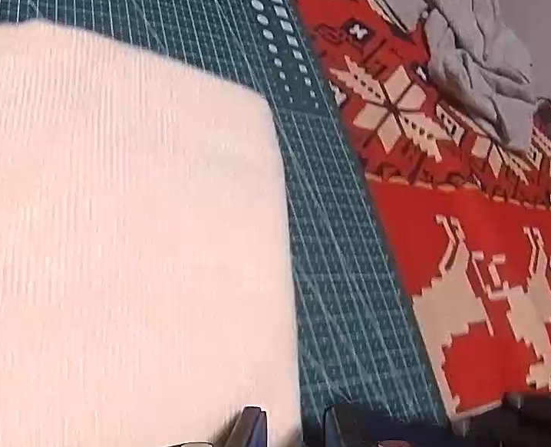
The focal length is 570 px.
Prompt: checking depth order, pixel <29, 98> or pixel <463, 305> nearer the camera?
Response: Between pixel <29, 98> and pixel <463, 305>, the one closer to the camera is pixel <29, 98>.

Prompt: Compare pixel <85, 337> with pixel <482, 419>: which one is closer to the camera?
Response: In the comparison between pixel <85, 337> and pixel <482, 419>, the closer to the camera is pixel <85, 337>.

Prompt: What depth would a depth sensor at the camera report for pixel <111, 349>?
Response: The distance from the camera to pixel <111, 349> is 148 mm.

Prompt: how far away is pixel <29, 98> from pixel <360, 7>
Response: Pixel <360, 7> and pixel <29, 98> sit about 335 mm from each other.

